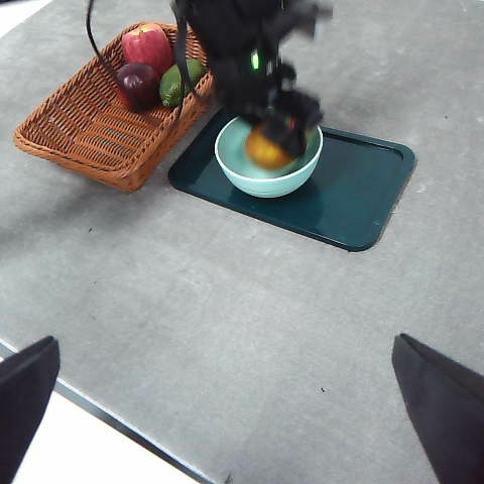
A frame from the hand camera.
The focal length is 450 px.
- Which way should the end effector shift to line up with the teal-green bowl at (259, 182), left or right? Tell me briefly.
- Going by the photo, right.
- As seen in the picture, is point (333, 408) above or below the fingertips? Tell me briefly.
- In the picture, point (333, 408) is below the fingertips.
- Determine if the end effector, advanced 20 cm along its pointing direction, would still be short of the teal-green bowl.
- Yes
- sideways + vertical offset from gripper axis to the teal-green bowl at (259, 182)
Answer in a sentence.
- It's 3.6 cm right and 4.4 cm down in the gripper's frame.
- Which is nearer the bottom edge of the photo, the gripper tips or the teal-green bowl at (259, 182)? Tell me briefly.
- The gripper tips are nearer the bottom of the photo than the teal-green bowl at (259, 182).
